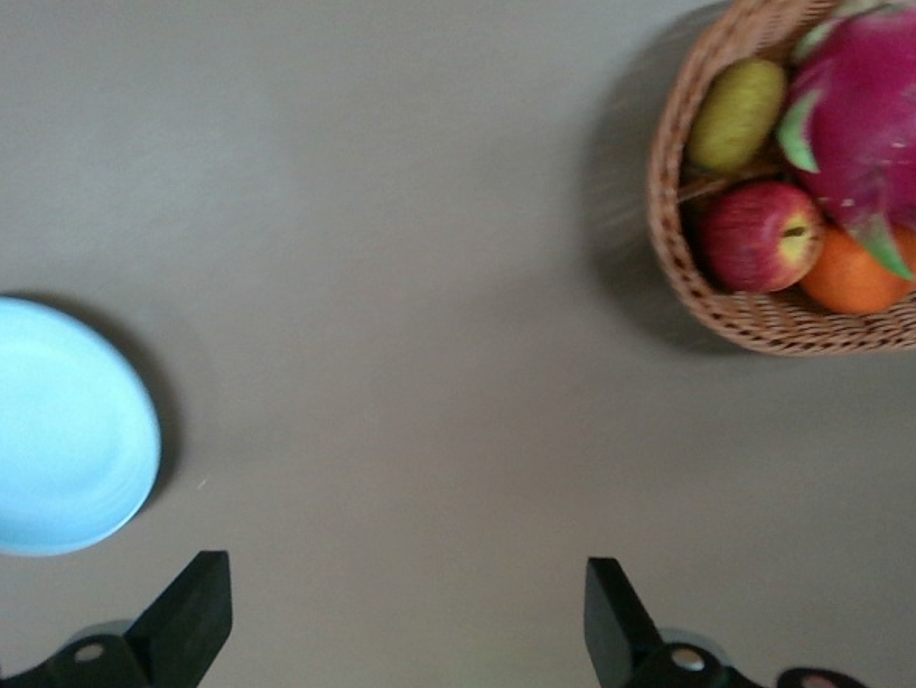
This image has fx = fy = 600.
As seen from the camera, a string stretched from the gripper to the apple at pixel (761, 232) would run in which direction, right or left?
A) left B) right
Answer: B
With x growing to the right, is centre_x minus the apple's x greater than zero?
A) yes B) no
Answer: B
